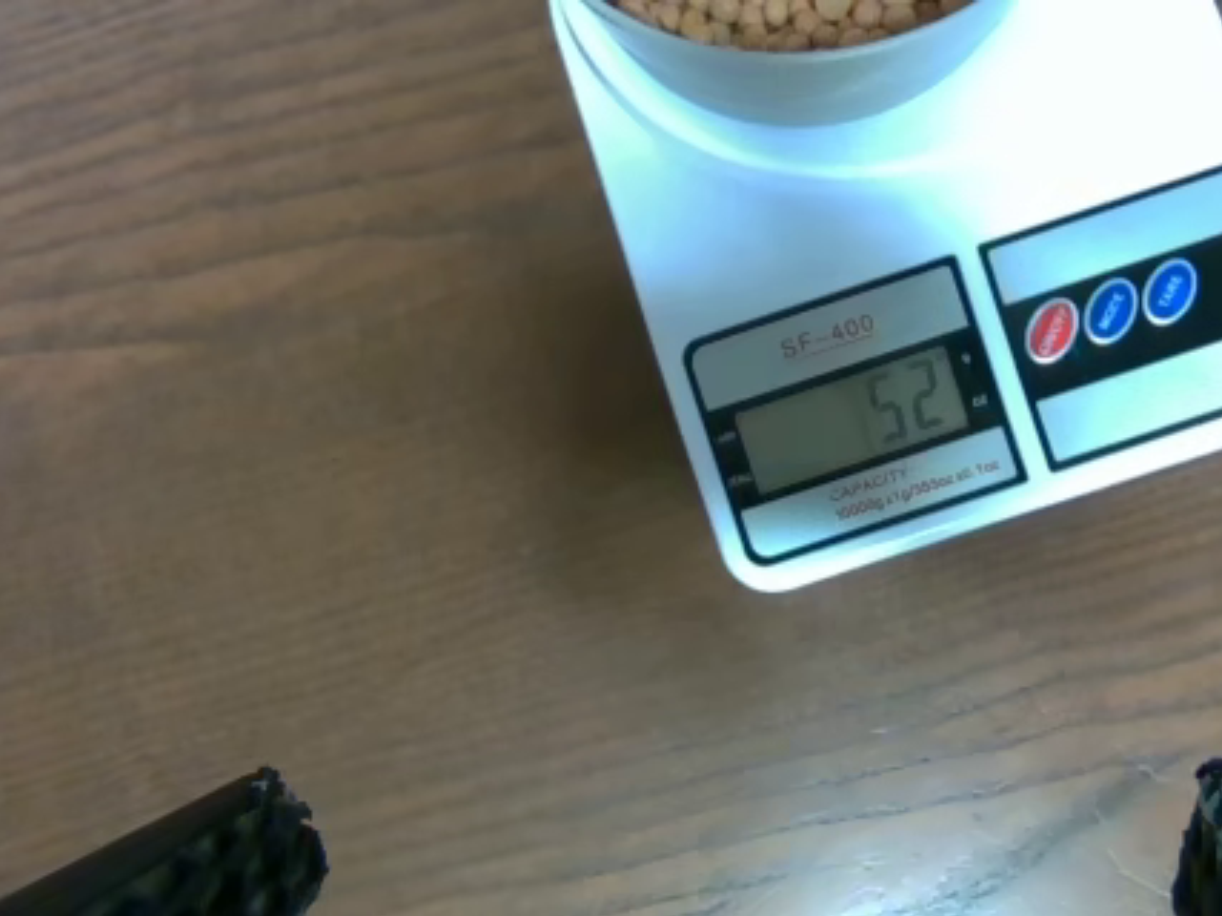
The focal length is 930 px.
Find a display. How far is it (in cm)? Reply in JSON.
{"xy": [874, 413], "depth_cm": 21.7}
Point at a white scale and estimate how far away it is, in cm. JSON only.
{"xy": [983, 290], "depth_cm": 21.6}
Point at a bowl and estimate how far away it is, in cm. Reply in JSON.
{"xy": [817, 87], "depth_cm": 18.5}
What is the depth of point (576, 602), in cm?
23.5
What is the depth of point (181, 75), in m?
0.26
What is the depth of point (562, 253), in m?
0.25
